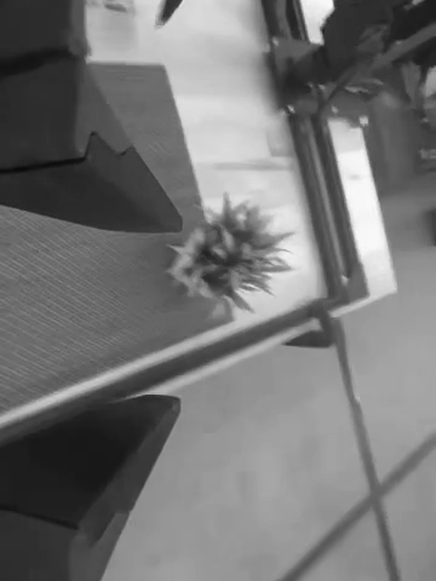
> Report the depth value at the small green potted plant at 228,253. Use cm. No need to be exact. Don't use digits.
forty-two centimetres
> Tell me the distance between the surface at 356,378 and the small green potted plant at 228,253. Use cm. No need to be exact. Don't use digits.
one hundred seventy-six centimetres
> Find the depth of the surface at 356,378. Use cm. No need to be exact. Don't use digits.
one hundred ninety-seven centimetres
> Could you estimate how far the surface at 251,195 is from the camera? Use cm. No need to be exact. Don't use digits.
sixty centimetres
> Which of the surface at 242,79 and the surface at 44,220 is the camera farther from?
the surface at 242,79
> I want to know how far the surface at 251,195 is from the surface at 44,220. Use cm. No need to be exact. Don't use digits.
thirty-one centimetres
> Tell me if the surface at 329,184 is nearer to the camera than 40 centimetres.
no
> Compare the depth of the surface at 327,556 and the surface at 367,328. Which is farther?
the surface at 367,328
